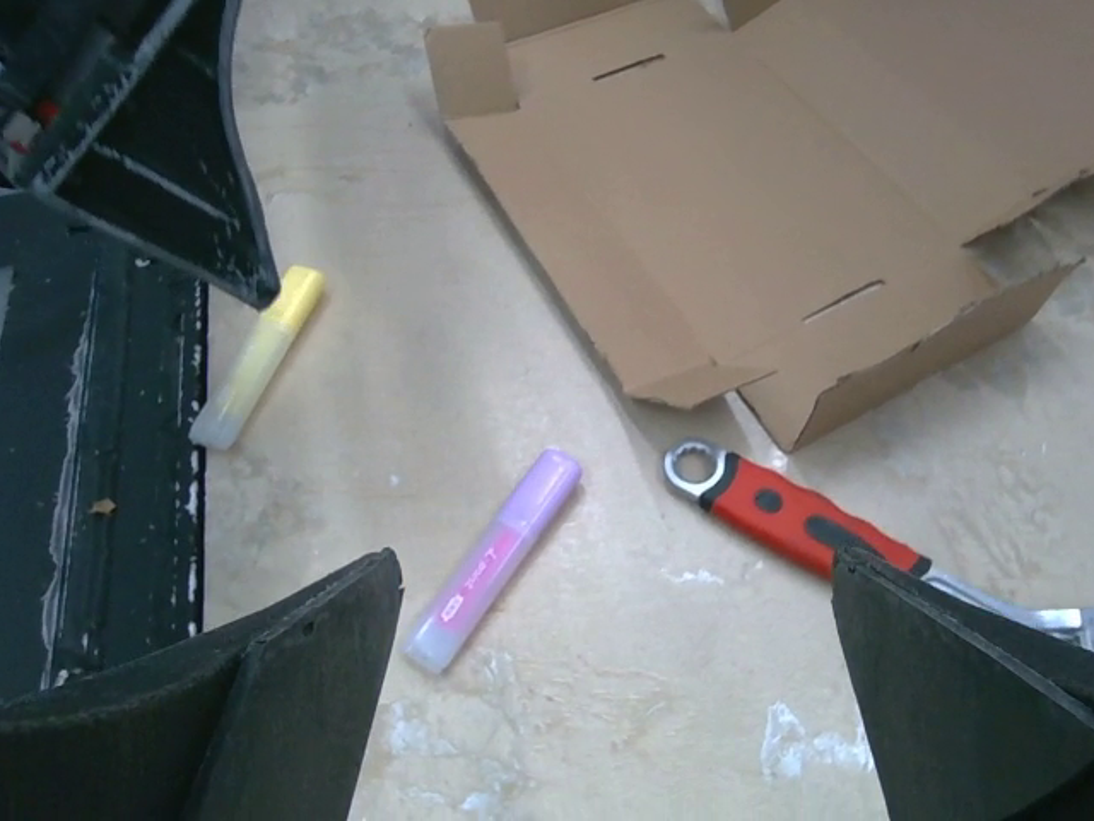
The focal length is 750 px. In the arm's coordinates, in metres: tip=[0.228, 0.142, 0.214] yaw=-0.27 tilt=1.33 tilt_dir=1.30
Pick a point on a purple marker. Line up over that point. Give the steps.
Purple marker: pixel (458, 608)
Spot straight below the gripper: (618, 712)
Offset right in the image ~ -0.072 m
Offset up in the image ~ 0.042 m
Image right, in the arm's axes = (cos(yaw), sin(yaw)) = (cos(-0.27), sin(-0.27)) = (0.964, -0.267)
Image up, in the arm's axes = (-sin(yaw), cos(yaw)) = (0.267, 0.964)
Move = offset right * image right + offset up * image up = -0.072 * (0.964, -0.267) + 0.042 * (0.267, 0.964) = (-0.058, 0.060) m
Target = tip + move = (0.228, 0.142) + (-0.058, 0.060) = (0.170, 0.202) m
Distance to move = sqrt((-0.058)**2 + 0.060**2) = 0.083 m
Lined up to begin with (within 0.02 m)? 0.083 >= 0.02, so no
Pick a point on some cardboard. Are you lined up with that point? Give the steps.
Cardboard: pixel (749, 171)
Spot straight below the gripper: (618, 712)
Offset right in the image ~ 0.085 m
Offset up in the image ~ 0.339 m
Image right, in the arm's axes = (cos(yaw), sin(yaw)) = (cos(-0.27), sin(-0.27)) = (0.964, -0.267)
Image up, in the arm's axes = (-sin(yaw), cos(yaw)) = (0.267, 0.964)
Move = offset right * image right + offset up * image up = 0.085 * (0.964, -0.267) + 0.339 * (0.267, 0.964) = (0.172, 0.304) m
Target = tip + move = (0.228, 0.142) + (0.172, 0.304) = (0.400, 0.446) m
Distance to move = sqrt(0.172**2 + 0.304**2) = 0.349 m
Lined up (within 0.02 m)? 0.349 >= 0.02, so no
